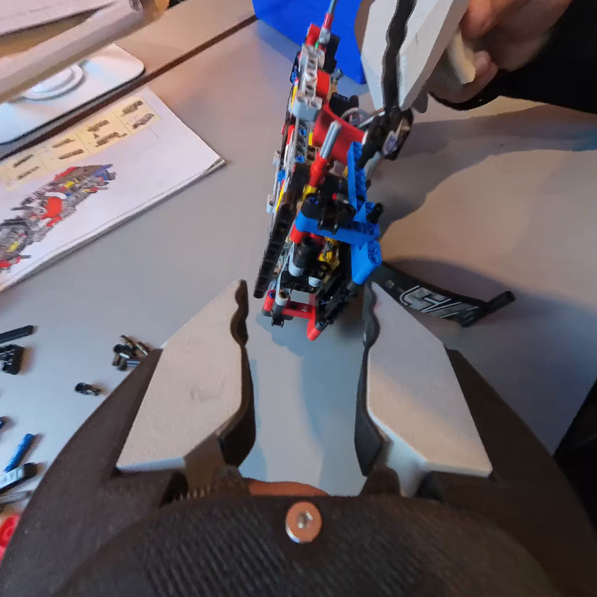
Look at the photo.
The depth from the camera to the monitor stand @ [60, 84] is 437 mm.
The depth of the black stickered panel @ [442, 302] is 191 mm.
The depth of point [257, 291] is 193 mm.
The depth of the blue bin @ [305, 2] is 372 mm.
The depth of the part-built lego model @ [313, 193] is 135 mm.
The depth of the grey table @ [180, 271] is 265 mm.
